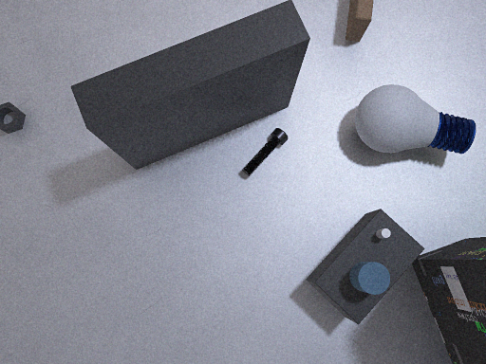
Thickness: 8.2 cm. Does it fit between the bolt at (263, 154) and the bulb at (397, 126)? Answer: no
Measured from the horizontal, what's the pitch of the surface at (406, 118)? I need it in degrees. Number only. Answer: 19
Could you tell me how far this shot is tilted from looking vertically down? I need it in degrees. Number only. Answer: 9
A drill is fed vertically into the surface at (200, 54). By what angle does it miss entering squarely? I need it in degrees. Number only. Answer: 0
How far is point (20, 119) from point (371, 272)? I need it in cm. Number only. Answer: 27.2
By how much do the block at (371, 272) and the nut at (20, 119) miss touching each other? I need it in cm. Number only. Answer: 24.1
